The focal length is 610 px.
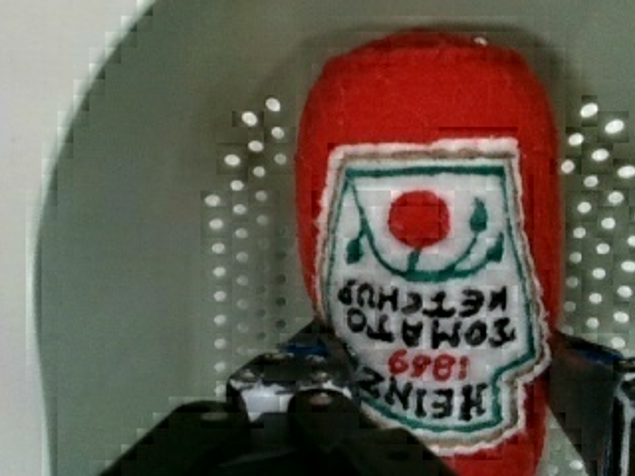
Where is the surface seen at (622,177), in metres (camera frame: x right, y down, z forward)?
(0.086, -0.017, 0.174)

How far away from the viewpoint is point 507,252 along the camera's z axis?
14.0 centimetres

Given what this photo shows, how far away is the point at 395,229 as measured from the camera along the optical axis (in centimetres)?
14.0

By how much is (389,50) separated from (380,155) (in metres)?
0.025

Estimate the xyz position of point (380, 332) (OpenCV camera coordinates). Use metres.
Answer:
(0.015, 0.022, 0.143)

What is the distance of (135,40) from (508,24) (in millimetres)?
100

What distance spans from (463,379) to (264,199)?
0.250 ft

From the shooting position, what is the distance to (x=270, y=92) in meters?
0.173

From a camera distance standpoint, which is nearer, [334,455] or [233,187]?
[334,455]

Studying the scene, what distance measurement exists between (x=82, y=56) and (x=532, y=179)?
0.120 m

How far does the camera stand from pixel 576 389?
142mm

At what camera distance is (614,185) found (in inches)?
6.87

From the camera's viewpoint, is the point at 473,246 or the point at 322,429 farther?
the point at 473,246

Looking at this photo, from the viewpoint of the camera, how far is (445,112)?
138mm

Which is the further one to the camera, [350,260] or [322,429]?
[350,260]

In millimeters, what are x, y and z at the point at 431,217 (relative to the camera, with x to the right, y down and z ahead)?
(26, -5, 139)

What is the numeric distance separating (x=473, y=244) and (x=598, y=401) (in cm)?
4.2

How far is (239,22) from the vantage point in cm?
16.6

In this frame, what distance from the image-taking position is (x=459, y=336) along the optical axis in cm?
14.1

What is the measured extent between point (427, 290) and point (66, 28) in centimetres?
11.6

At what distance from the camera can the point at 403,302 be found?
0.141 meters
